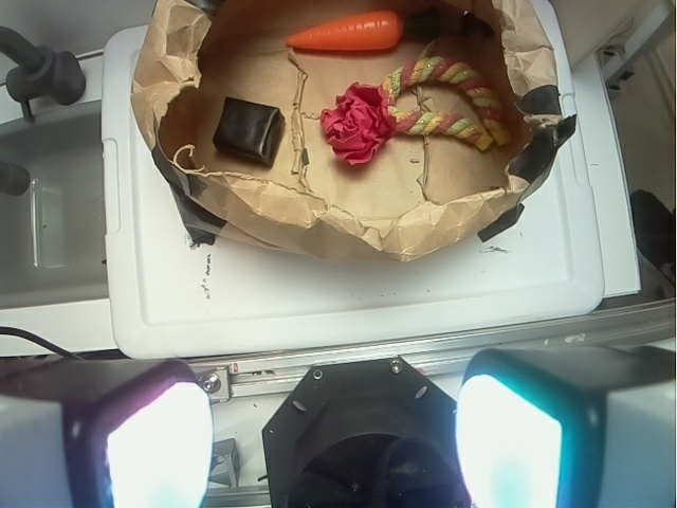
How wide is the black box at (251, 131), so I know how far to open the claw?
That'd be about 5.0 cm.
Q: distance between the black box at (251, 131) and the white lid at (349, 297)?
I get 15.1 cm.
